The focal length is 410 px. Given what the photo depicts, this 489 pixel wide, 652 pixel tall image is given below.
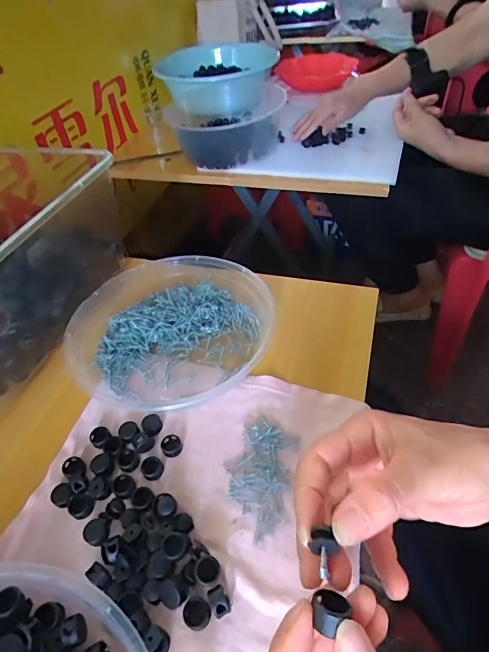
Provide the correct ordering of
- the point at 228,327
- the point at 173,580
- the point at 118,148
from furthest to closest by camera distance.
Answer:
the point at 118,148
the point at 228,327
the point at 173,580

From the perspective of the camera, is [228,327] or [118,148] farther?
[118,148]

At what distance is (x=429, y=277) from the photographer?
1.09m

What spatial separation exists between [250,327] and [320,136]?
550 mm

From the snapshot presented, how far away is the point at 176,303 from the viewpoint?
434 millimetres

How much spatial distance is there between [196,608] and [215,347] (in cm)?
22.2

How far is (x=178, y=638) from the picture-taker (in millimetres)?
260

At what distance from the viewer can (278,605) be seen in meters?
0.27

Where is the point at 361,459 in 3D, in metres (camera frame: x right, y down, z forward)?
(0.066, 0.075, 0.230)

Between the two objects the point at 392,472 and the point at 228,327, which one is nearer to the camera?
the point at 392,472

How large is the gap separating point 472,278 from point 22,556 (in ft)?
2.75

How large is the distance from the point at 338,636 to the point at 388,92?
0.97 m

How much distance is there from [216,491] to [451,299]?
708 millimetres

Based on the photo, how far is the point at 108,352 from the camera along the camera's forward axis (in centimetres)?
40.8

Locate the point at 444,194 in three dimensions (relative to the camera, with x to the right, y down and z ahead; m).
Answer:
(0.348, -0.229, 0.711)

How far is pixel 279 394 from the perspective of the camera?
14.74 inches

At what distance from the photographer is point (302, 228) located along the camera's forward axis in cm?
119.6

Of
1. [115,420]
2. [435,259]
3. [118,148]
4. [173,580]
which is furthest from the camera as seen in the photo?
[435,259]

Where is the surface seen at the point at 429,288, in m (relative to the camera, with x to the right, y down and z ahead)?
(0.501, -0.101, 1.106)

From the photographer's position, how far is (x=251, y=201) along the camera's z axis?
98.5 centimetres

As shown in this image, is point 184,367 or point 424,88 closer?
point 184,367

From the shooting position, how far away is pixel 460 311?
2.767 ft

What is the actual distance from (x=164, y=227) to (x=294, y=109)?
51.9 cm
